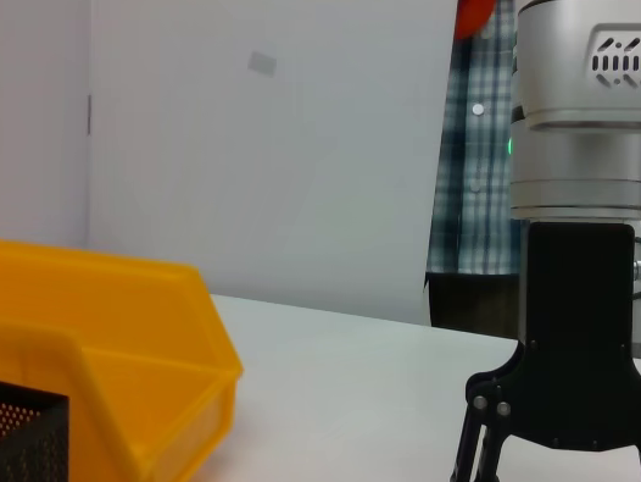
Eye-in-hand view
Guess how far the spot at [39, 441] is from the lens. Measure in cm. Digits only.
25.9

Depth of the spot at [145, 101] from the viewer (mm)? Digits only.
814

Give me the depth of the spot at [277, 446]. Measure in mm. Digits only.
483

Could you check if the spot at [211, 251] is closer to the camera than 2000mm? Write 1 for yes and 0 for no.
1

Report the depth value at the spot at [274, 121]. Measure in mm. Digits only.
807

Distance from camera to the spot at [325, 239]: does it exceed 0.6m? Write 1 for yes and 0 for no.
1

